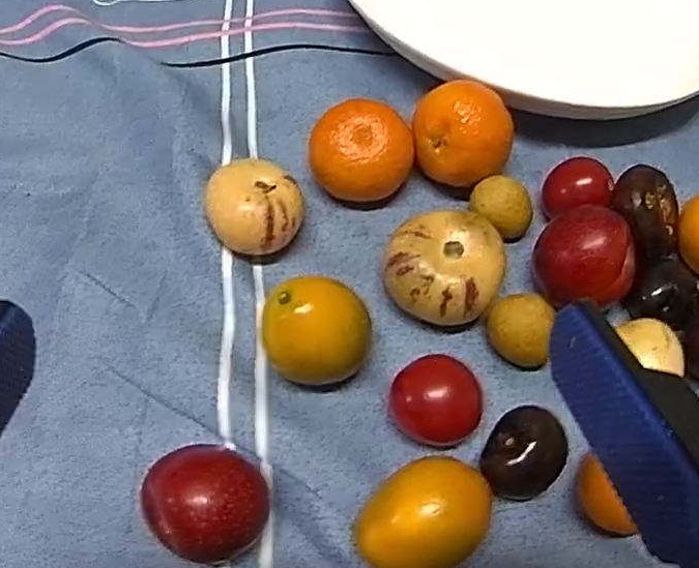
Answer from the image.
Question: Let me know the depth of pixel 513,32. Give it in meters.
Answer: 0.338 meters

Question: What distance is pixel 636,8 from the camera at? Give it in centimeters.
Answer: 35.7 centimeters

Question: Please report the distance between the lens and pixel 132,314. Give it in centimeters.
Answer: 23.9 centimeters

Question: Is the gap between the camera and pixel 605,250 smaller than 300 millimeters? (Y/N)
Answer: Y

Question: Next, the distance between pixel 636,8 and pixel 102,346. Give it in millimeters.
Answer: 367 millimeters

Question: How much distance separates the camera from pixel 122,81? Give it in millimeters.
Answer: 303 millimeters

